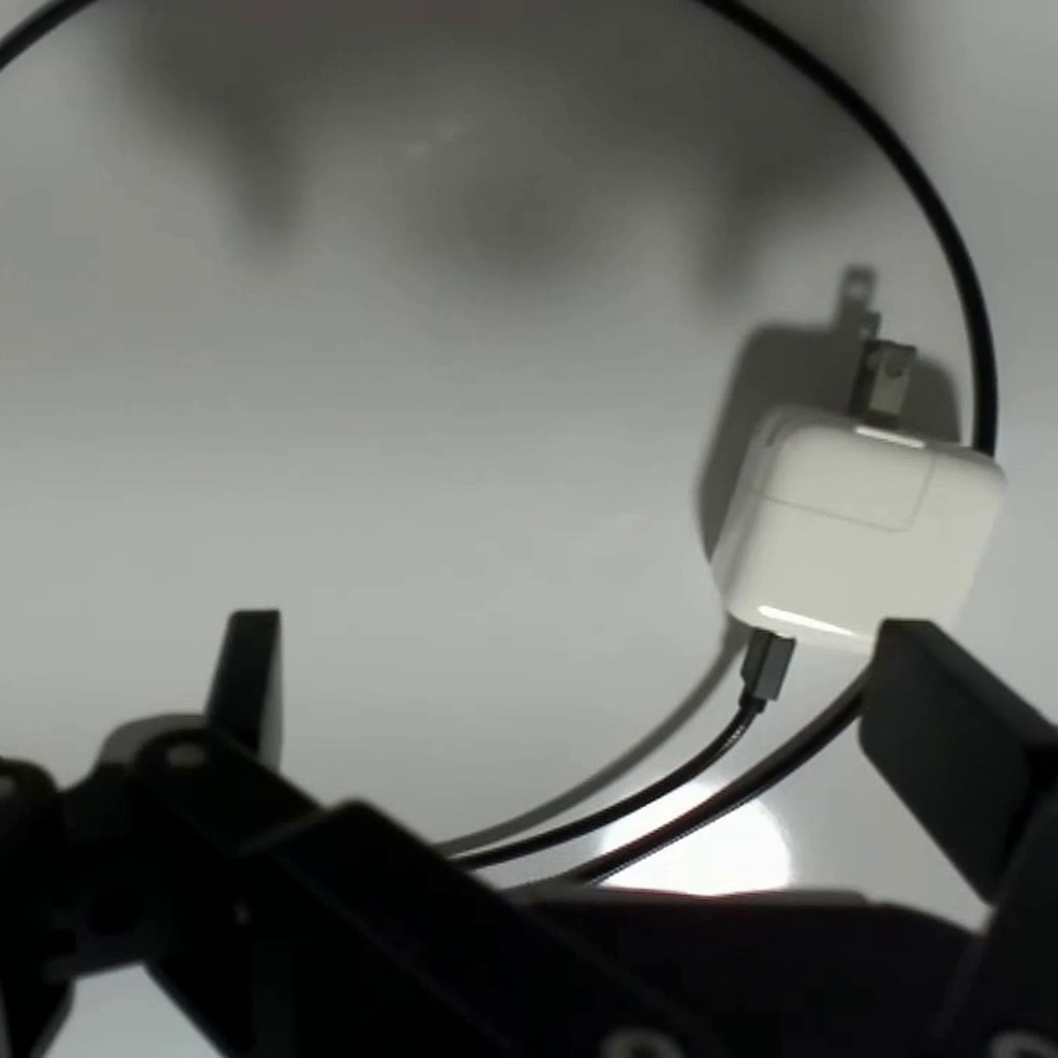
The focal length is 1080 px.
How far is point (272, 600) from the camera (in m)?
0.271
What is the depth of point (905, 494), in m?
0.212
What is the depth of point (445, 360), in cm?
25.0
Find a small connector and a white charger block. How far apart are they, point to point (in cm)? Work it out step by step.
Small connector: pixel (770, 648), depth ≈ 23.5 cm
White charger block: pixel (861, 509), depth ≈ 21.4 cm
Difference in the image plane ≈ 3.2 cm
Depth difference = 23.5 - 21.4 = 2.1 cm
Total distance = √(difference in the image plane² + depth difference²) = √(3.2² + 2.1²) = 3.8 cm
